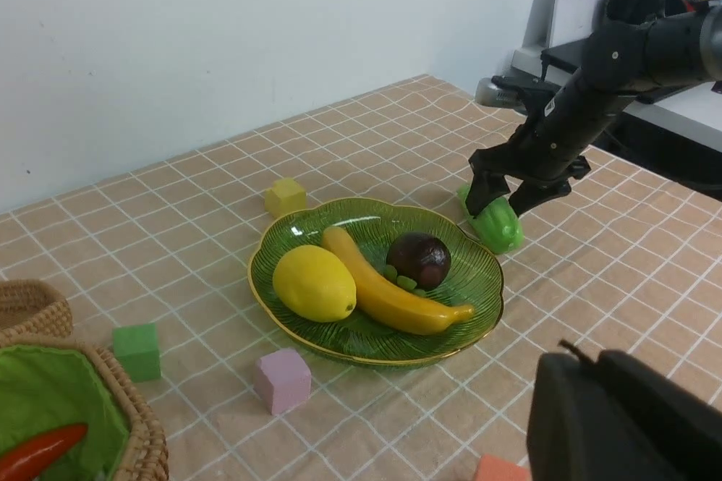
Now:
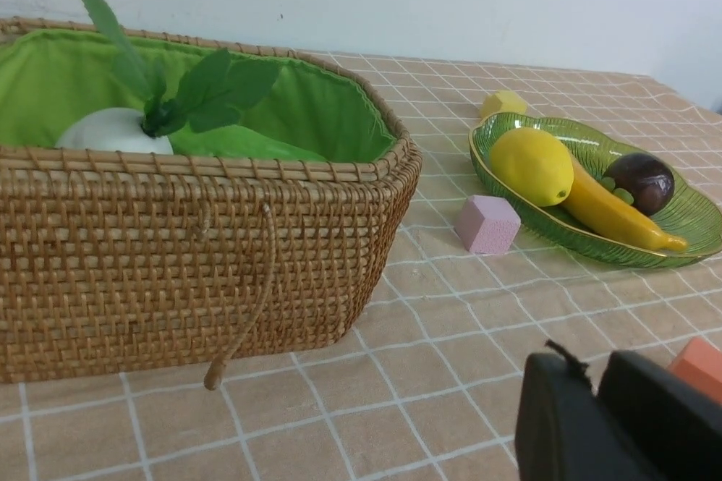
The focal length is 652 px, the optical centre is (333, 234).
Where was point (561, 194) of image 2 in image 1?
[349, 308]
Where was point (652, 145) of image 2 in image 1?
[436, 172]
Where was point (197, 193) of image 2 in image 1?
out of view
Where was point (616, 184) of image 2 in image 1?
[397, 272]
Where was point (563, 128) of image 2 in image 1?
[343, 209]
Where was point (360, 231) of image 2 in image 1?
out of view
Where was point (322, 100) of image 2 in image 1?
[55, 372]
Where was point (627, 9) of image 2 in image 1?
[384, 26]
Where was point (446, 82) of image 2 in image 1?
[228, 173]
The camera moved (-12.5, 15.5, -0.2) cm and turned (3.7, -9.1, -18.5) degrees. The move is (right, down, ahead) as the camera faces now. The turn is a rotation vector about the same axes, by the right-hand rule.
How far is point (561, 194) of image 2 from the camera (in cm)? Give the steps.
Same point in image 1: (349, 308)
Lens distortion: small
With the camera's turn undone = (349, 308) rotated by (-3.7, 9.1, 18.5) degrees = (421, 370)
Shift in y = 370 - 194 = 176 px
Pixels from centre = 370 - 234 = 136 px
Depth = (focal length · move down - pixels from centre · move ahead) / shift = (652 · 15.5 - 136 · (-0.2)) / 176 = (10106 - (-27.2)) / 176 = 10133.2 / 176 = 57.6 cm
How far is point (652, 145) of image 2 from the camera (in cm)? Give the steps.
Same point in image 1: (436, 172)
Lens distortion: small
With the camera's turn undone = (436, 172) rotated by (-3.7, 9.1, 18.5) degrees = (552, 266)
Shift in y = 266 - 145 = 121 px
Pixels from centre = 266 - 234 = 32 px
Depth = (focal length · move down - pixels from centre · move ahead) / shift = (652 · 15.5 - 32 · (-0.2)) / 121 = (10106 - (-6.4)) / 121 = 10112.4 / 121 = 83.6 cm
